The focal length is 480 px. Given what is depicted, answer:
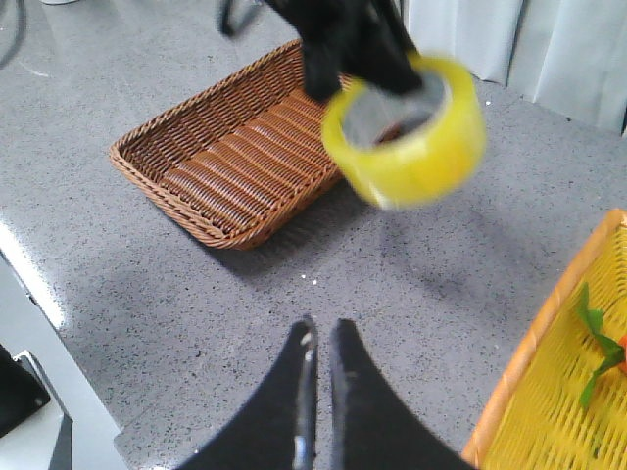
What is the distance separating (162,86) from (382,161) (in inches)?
22.03

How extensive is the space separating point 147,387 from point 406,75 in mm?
341

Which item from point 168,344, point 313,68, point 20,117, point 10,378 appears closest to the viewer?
point 313,68

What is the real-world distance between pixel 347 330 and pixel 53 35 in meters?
1.05

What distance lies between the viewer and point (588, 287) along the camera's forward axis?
1.315 ft

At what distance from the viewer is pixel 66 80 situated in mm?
809

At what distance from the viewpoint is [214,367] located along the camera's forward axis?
43.4 centimetres

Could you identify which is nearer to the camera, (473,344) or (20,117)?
(473,344)

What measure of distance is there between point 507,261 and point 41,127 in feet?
2.21

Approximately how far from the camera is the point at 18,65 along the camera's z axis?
86.7 cm

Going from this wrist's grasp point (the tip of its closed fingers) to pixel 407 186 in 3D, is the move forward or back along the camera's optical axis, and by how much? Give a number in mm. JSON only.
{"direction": "forward", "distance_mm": 207}

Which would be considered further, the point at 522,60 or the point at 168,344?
the point at 522,60

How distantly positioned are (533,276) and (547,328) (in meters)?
0.11

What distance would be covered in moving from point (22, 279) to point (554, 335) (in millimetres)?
528

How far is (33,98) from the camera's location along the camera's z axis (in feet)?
2.56

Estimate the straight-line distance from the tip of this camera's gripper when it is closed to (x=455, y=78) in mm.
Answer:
277

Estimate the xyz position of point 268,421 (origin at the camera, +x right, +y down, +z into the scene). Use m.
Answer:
(-0.007, 0.030, 0.072)

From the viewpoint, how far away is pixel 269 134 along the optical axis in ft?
2.08

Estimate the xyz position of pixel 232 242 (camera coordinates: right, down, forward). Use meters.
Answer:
(-0.079, 0.016, 0.446)

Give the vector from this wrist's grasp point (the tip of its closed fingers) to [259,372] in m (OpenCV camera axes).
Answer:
(-0.052, 0.099, 0.309)

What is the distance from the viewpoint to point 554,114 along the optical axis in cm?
62.3

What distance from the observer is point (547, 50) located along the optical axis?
595 millimetres

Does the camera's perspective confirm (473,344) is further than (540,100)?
No

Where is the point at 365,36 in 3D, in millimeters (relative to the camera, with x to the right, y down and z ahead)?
(34, -131, 335)

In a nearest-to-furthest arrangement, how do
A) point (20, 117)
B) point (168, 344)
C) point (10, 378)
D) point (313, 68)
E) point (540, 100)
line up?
point (313, 68) < point (168, 344) < point (10, 378) < point (540, 100) < point (20, 117)

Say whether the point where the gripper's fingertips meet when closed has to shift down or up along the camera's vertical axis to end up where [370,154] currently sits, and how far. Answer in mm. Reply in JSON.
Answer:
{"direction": "up", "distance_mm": 80}

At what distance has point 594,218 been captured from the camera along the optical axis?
506 millimetres
